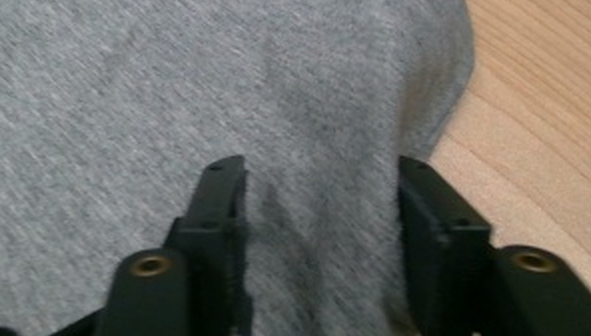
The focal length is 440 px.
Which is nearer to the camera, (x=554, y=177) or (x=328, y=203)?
(x=328, y=203)

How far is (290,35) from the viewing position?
4.37 inches

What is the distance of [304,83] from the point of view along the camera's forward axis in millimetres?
101

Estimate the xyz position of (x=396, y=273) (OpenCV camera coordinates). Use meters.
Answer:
(0.019, 0.020, 0.082)

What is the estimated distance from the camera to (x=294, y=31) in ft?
0.364

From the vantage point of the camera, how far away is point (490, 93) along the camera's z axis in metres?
0.126

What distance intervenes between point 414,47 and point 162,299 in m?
0.074

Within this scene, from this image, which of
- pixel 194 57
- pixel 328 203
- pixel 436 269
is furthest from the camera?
pixel 194 57

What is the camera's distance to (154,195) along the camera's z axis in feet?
0.315

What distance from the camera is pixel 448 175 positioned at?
117mm

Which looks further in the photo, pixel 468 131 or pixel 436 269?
pixel 468 131

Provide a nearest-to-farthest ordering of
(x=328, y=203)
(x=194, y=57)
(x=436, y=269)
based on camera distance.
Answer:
(x=436, y=269) → (x=328, y=203) → (x=194, y=57)

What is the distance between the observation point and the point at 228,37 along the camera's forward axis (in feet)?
0.379

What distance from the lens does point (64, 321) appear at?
0.087 m

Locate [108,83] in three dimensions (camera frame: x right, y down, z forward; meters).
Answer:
(-0.048, -0.022, 0.109)

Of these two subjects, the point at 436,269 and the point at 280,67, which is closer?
the point at 436,269

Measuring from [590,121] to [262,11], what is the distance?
9.6cm

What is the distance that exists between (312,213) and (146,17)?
75 millimetres

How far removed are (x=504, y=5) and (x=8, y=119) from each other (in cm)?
14.6

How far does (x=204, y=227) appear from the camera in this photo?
70 millimetres

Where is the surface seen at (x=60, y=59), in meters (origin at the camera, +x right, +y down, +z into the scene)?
(-0.064, -0.030, 0.114)

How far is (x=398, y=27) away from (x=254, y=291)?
66 mm

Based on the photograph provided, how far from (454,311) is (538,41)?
9.8 cm
